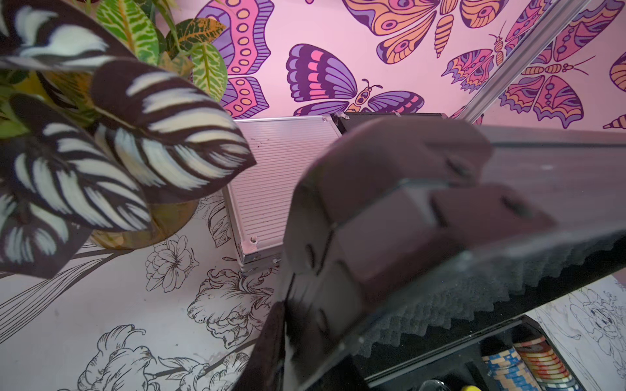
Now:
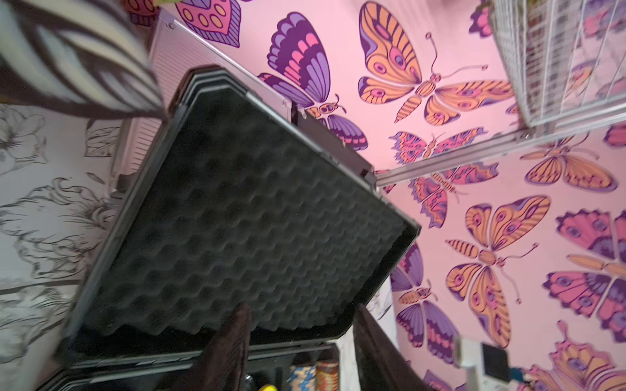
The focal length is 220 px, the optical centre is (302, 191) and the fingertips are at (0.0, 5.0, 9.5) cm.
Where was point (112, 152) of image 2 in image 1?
[230, 235]
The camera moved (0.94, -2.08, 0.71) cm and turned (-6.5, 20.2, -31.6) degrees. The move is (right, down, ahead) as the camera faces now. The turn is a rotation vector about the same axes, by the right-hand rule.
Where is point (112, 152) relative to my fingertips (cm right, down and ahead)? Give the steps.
In image 1: (230, 235)
Lens distortion: small, but non-square pixels can throw off triangulation
Depth by eye ≈ 23.5 cm
Right of the camera ≈ -20.4 cm
Down from the camera ≈ -3.9 cm
From the fingertips = (right, down, depth) - fingertips = (-20.4, -3.9, 23.5) - (0.0, 5.0, 9.5) = (-20.4, -8.9, 14.0) cm
If I closed now, would that point be between the fingertips? no
